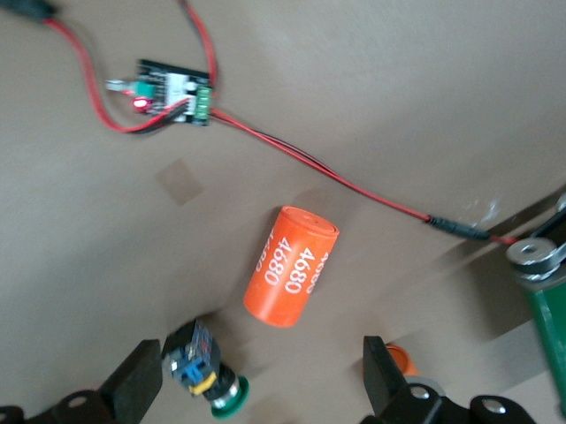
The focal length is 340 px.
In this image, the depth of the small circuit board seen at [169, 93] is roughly 22.4 cm.
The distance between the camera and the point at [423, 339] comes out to 32.4 cm.
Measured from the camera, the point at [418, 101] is 25.8 cm away.
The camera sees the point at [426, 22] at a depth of 24.2 cm.
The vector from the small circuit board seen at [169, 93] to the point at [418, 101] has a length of 18.0 cm.
